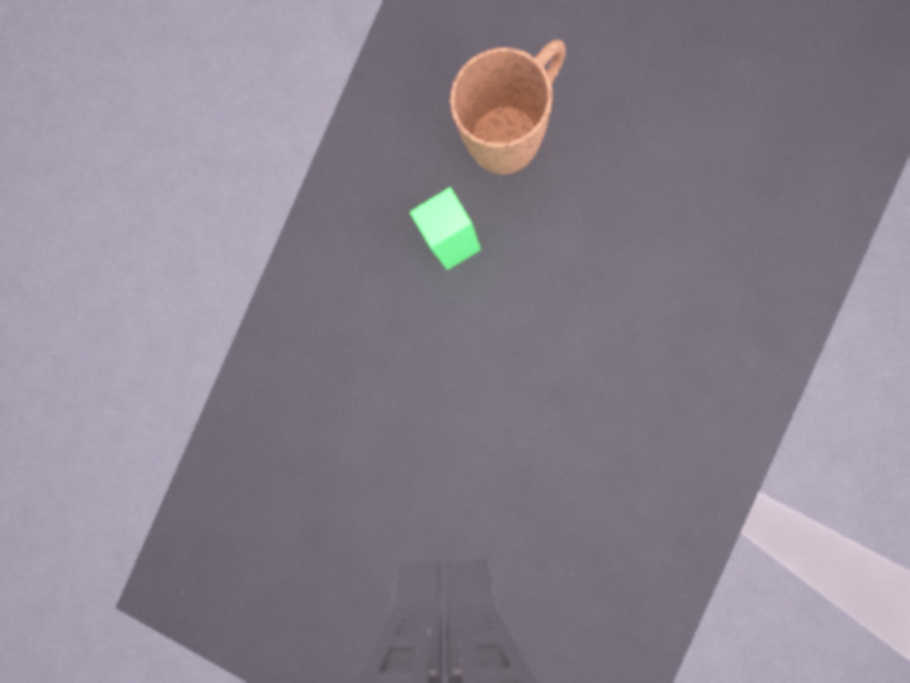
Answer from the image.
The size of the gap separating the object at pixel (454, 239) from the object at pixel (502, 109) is 4.6 centimeters.
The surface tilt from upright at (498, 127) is 90°.
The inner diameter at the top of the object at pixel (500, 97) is 7.6 centimeters.
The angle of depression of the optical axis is 83°.
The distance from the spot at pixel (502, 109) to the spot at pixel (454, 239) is 16.8 centimeters.
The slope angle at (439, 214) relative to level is 0°.
